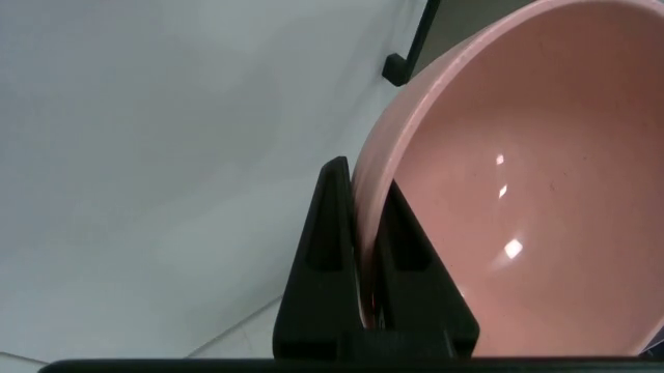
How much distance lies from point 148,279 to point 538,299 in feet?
0.99

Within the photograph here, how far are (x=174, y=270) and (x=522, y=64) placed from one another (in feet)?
1.05

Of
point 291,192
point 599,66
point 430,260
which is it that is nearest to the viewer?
point 430,260

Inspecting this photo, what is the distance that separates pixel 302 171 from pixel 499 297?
212 mm

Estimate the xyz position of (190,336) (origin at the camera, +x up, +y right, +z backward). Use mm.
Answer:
(-205, -193, -471)

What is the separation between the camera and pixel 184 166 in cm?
23.3

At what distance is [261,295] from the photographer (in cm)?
52.9

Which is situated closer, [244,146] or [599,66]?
[599,66]

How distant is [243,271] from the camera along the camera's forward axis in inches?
16.55

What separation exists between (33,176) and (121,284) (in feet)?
0.47

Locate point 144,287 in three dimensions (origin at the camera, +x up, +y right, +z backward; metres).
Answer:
(-0.091, -0.170, -0.312)

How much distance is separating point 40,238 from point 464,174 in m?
0.24

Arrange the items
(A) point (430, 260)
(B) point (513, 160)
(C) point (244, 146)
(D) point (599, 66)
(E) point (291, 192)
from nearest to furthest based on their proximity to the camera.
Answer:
(A) point (430, 260), (D) point (599, 66), (B) point (513, 160), (C) point (244, 146), (E) point (291, 192)

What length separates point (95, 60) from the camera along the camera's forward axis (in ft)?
0.50

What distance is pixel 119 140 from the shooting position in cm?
19.0

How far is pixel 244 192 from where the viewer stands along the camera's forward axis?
0.30 meters

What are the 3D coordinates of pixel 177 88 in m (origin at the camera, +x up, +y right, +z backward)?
(0.056, -0.084, -0.188)

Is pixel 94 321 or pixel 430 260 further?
pixel 94 321

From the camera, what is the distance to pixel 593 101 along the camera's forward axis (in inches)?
5.36

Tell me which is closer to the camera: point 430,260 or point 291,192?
point 430,260

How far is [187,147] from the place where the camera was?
22.3 cm

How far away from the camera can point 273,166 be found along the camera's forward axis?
297 mm

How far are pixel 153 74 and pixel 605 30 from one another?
191 mm
